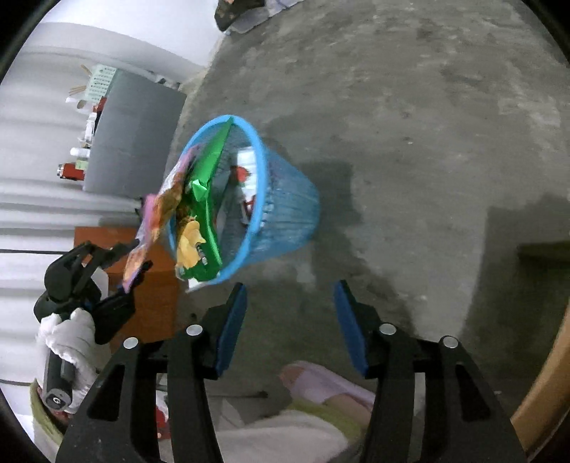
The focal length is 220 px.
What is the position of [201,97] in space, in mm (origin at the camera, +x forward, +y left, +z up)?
(755, 367, 600)

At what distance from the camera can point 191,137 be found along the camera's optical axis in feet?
2.461

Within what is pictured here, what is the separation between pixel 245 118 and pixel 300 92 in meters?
0.186

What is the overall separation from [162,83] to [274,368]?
1315 mm

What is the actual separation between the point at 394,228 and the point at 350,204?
8.9cm

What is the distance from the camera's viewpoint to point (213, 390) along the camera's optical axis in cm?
59.1

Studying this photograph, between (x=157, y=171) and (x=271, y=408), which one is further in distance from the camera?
(x=157, y=171)

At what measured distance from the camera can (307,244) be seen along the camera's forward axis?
421 millimetres

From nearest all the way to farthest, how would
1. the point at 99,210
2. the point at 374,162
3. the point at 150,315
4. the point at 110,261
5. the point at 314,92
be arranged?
the point at 110,261
the point at 374,162
the point at 314,92
the point at 150,315
the point at 99,210

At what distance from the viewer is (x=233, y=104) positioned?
598 mm

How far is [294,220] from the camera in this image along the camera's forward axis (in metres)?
0.308

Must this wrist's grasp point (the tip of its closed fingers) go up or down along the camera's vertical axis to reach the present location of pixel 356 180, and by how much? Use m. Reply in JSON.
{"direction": "up", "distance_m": 0.137}

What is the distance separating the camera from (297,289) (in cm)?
43.1

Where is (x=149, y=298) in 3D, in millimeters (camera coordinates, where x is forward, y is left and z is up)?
(593, 446, -197)

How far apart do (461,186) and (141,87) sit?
1.192m

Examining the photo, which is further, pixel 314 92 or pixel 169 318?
pixel 169 318

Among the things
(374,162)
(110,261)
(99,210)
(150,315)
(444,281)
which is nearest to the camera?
(110,261)

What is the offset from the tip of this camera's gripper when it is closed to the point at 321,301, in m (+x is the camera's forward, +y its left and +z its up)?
(0.271, -0.064, -0.084)

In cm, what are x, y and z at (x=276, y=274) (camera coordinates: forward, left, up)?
(46.2, 2.1, -7.9)

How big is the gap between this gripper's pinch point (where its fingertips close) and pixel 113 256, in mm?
209

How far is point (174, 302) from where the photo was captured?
0.679m

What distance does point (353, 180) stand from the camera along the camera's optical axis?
0.369 m

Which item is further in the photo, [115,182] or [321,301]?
[115,182]

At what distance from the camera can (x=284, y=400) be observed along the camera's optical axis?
42.6cm

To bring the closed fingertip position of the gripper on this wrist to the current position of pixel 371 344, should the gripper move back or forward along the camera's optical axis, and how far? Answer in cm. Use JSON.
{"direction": "back", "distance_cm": 5.4}

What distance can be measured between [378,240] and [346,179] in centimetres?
12.2

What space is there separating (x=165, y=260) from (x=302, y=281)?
55.0 centimetres
